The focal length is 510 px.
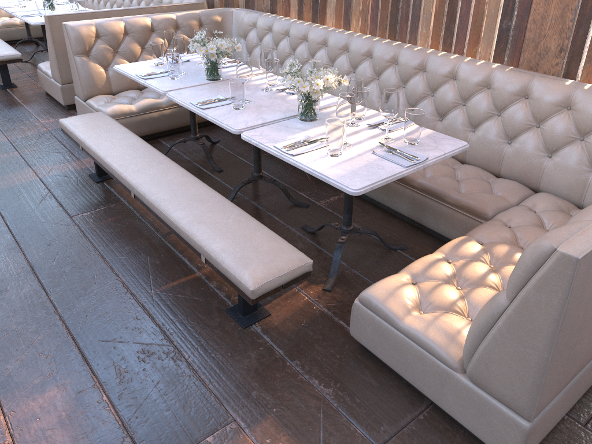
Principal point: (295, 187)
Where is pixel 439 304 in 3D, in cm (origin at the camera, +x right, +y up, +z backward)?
(55, -45, -195)

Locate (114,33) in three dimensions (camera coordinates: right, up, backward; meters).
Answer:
(-1.50, 1.27, -4.23)

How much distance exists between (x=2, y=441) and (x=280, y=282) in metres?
1.09

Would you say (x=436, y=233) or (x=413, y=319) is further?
(x=436, y=233)

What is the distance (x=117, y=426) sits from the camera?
5.93 feet

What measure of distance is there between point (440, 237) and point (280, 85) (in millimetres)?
1359

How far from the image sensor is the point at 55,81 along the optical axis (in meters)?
4.78

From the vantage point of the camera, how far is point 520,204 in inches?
106

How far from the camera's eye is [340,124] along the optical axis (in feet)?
7.42

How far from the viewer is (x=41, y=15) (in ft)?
17.6

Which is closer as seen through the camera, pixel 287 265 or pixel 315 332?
pixel 287 265

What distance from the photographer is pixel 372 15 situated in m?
3.83

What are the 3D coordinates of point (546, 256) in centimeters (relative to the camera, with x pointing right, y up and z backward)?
(66, -18, -135)

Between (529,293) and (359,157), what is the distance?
1.02 meters

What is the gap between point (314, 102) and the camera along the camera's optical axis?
2.61 meters

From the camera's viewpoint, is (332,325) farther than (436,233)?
No

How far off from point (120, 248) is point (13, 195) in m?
1.06

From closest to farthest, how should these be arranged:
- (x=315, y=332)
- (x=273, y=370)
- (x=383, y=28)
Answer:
(x=273, y=370) → (x=315, y=332) → (x=383, y=28)

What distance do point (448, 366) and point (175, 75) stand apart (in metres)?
2.44

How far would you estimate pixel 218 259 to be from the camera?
6.77ft

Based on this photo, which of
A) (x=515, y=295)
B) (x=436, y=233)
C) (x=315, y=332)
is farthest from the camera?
(x=436, y=233)

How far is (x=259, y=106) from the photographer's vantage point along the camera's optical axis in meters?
2.87

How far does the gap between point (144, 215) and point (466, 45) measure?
2314 millimetres
